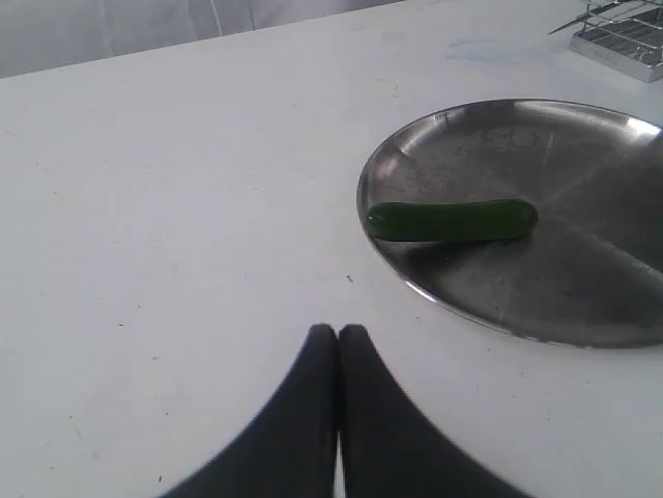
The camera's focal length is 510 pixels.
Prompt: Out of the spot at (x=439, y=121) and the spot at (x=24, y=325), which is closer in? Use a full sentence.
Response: Measured from the camera, the closer of the spot at (x=439, y=121) and the spot at (x=24, y=325) is the spot at (x=24, y=325).

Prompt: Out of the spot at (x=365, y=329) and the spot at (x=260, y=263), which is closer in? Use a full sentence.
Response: Measured from the camera, the closer of the spot at (x=365, y=329) and the spot at (x=260, y=263) is the spot at (x=365, y=329).

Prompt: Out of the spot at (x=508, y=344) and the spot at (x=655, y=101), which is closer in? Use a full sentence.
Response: Measured from the camera, the closer of the spot at (x=508, y=344) and the spot at (x=655, y=101) is the spot at (x=508, y=344).

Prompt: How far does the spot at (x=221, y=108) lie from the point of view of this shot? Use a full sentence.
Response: Measured from the camera, the spot at (x=221, y=108) is 519 mm away.

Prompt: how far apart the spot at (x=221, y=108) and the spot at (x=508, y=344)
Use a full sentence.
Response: The 3D distance between the spot at (x=221, y=108) and the spot at (x=508, y=344) comes to 371 mm.

